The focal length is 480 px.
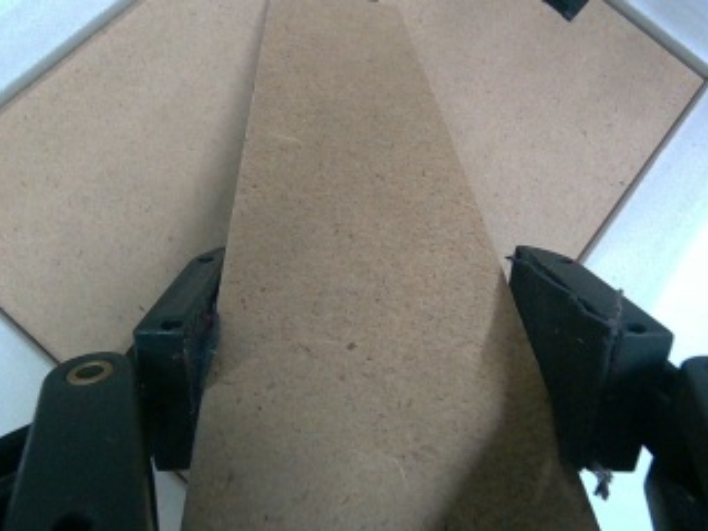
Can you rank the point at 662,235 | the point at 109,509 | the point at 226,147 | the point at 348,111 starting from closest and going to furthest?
the point at 109,509
the point at 348,111
the point at 226,147
the point at 662,235

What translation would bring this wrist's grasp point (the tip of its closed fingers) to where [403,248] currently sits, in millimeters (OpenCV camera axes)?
(4, -5, -23)

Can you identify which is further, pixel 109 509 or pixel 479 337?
pixel 479 337

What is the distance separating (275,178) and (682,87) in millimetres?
176

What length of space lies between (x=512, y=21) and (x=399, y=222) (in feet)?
0.460

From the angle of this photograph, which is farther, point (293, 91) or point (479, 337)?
point (293, 91)

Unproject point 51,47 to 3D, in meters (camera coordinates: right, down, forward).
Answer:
(-0.107, -0.077, 0.164)

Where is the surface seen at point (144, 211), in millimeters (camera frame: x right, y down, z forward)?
(-67, -17, 150)

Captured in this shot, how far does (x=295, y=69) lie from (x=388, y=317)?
7.1 centimetres

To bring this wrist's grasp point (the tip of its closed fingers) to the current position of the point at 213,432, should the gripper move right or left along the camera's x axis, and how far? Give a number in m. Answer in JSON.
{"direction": "left", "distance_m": 0.026}

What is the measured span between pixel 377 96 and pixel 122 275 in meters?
0.091

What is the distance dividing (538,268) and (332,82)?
6.6 cm

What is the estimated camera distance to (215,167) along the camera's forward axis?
0.143 meters

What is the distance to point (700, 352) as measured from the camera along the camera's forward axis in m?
0.158

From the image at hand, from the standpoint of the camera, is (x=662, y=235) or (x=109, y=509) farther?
(x=662, y=235)

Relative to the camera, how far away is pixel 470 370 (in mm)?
77

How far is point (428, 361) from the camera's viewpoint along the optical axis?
3.04 inches

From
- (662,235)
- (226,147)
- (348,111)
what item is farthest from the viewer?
(662,235)

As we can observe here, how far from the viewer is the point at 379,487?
0.220 ft

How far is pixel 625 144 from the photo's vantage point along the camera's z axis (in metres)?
0.178

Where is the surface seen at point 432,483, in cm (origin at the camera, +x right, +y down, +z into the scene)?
(1.1, 3.1, 6.8)

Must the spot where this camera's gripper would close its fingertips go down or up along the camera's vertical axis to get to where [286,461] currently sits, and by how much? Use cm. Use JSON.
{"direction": "down", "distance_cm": 2.5}

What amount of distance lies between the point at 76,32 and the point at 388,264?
15.6 cm

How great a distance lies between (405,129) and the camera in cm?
10.7

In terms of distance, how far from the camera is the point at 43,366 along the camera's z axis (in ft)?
0.413

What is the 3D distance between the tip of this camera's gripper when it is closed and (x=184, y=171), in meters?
0.075

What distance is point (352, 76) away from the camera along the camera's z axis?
0.389ft
